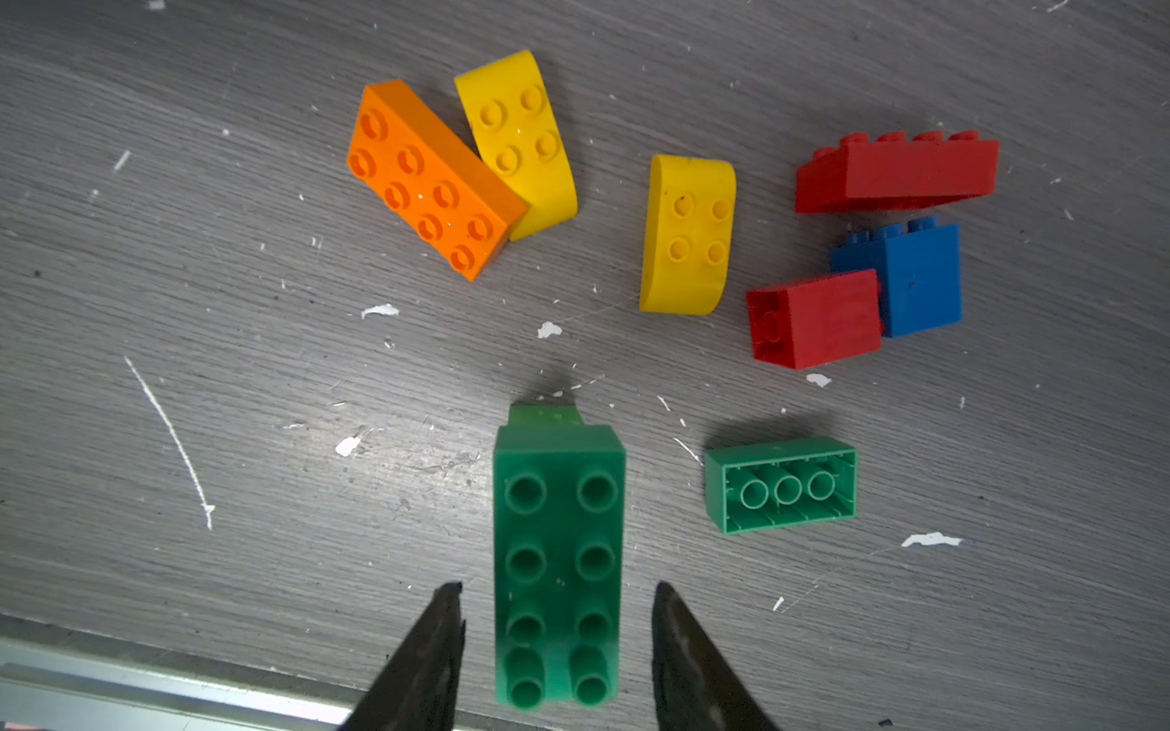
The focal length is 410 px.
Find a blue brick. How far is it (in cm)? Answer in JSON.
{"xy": [911, 282], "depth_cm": 16.5}
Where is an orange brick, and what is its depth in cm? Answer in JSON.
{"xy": [431, 183], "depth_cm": 14.9}
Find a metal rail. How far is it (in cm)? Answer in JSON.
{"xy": [127, 690], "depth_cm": 19.7}
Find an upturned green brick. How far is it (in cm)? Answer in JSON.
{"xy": [782, 485], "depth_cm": 19.3}
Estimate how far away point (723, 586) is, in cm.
21.6
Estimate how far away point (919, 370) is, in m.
0.206
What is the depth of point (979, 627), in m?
0.232
